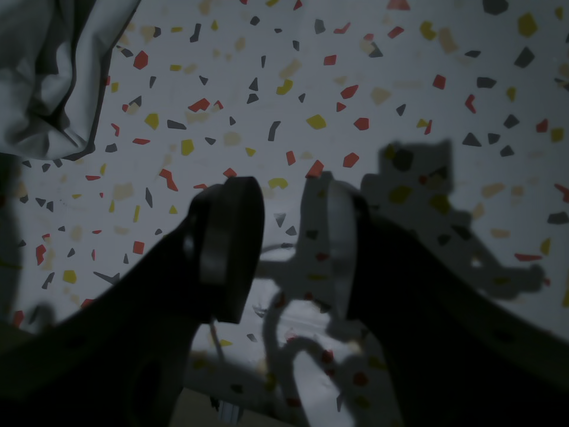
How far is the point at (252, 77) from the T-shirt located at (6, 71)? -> approximately 184 mm
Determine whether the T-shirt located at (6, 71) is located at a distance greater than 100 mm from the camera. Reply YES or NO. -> YES
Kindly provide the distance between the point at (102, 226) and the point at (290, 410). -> approximately 201 mm
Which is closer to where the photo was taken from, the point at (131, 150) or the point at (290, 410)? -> the point at (290, 410)
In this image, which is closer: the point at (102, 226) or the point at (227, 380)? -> the point at (227, 380)
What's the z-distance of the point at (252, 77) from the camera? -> approximately 238 mm
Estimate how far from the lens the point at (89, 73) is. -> approximately 265 mm
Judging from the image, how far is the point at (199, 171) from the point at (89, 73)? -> approximately 127 mm
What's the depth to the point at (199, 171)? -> approximately 247 mm
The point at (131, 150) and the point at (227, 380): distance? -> approximately 190 mm
